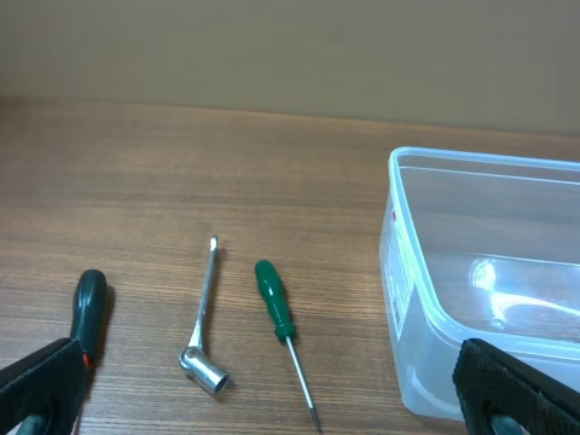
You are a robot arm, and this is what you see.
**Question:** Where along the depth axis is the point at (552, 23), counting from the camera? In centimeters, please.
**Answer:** About 51.9 centimeters.

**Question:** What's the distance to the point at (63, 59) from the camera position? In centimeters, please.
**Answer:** Close to 56.2 centimeters.

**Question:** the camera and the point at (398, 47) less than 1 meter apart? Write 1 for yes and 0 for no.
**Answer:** 1

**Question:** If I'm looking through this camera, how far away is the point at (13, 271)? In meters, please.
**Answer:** That's 0.312 meters.

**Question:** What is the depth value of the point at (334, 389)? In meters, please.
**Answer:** 0.256 meters.

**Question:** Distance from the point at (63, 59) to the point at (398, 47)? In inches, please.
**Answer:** Roughly 19.0 inches in a straight line.

